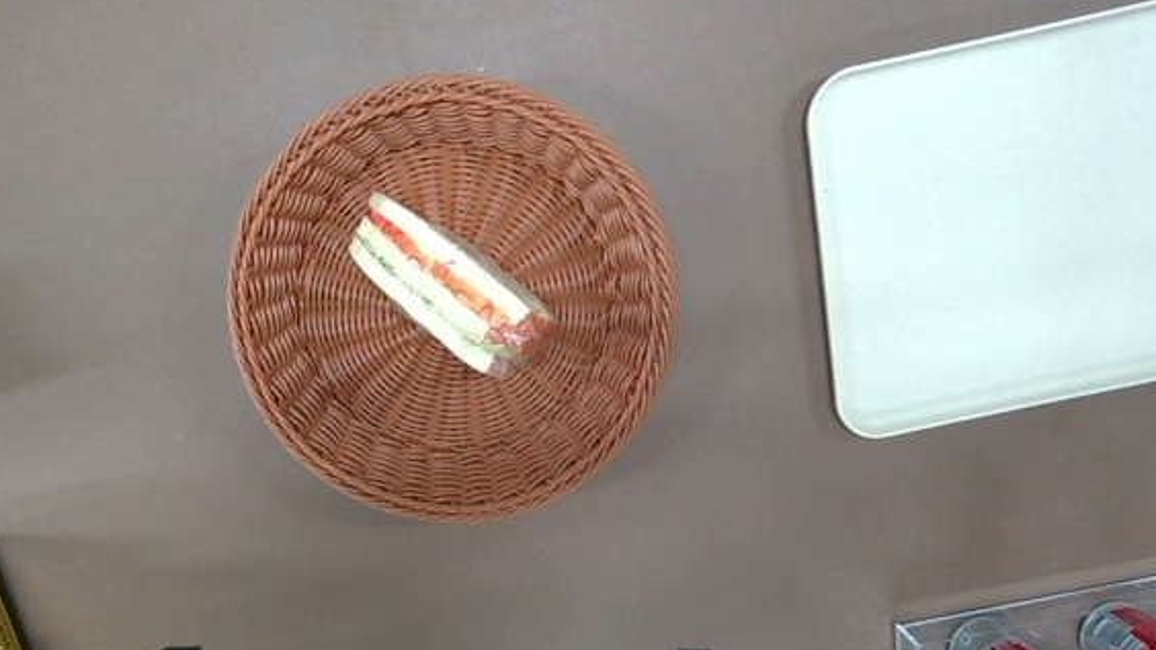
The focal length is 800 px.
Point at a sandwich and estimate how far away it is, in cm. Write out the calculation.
Location: (449, 286)
Endpoints: (414, 322), (469, 251)
Span in pixels = √((469 - 414)² + (322 - 251)²) = 90 px
Physical span ≈ 5.5 cm
Distance from the camera = focal length × physical span / span in pixels = 800 × 5.5 / 90 = 48.9 cm
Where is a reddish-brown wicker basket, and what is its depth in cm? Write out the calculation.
Location: (337, 425)
Endpoints: (228, 298), (675, 298)
Span in pixels = 675 - 228 = 447 px
Physical span ≈ 29.0 cm
Distance from the camera = focal length × physical span / span in pixels = 800 × 29.0 / 447 = 51.9 cm
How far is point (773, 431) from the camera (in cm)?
60.4
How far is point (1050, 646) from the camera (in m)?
0.653
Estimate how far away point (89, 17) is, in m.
0.518
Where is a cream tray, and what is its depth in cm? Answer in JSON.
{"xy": [995, 212], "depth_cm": 56.1}
